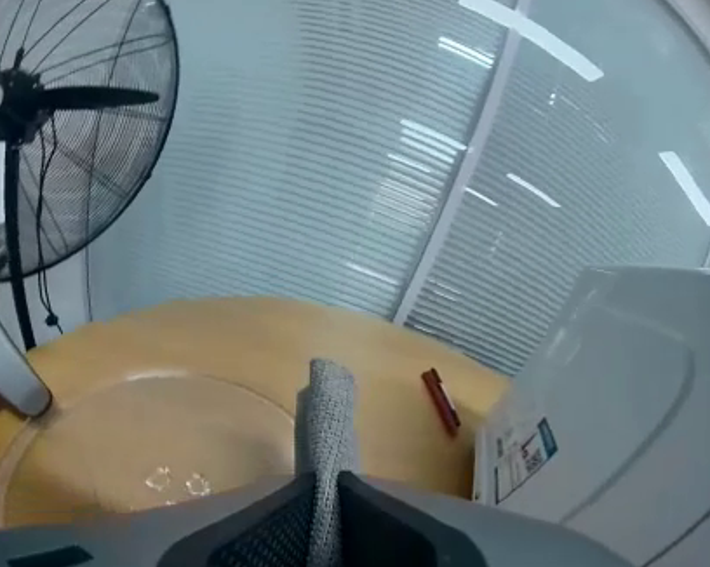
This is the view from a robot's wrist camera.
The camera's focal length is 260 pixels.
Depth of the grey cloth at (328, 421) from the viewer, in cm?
Approximately 9.7cm.
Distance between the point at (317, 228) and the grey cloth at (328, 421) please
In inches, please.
Approximately 24.9in.
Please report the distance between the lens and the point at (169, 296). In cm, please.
Approximately 73.3cm.
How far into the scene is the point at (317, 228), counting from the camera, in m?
Approximately 0.692m.
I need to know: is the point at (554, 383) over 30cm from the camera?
Nope.
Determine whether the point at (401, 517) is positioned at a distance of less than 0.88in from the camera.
Nope.
